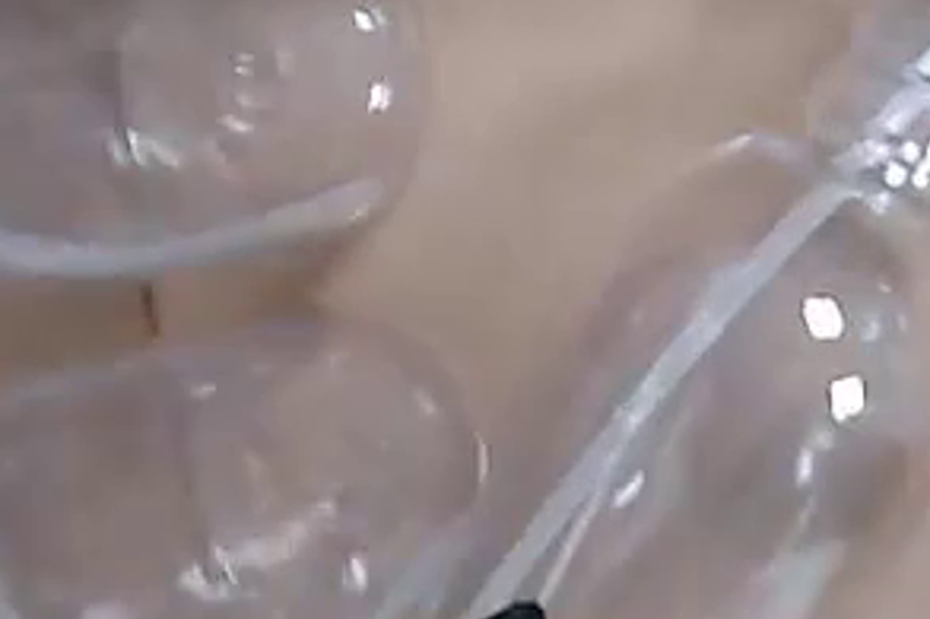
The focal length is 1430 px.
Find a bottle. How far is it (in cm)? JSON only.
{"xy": [782, 366], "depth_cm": 16.6}
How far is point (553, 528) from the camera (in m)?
0.18
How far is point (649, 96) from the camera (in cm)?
16.4
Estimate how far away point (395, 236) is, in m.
0.17
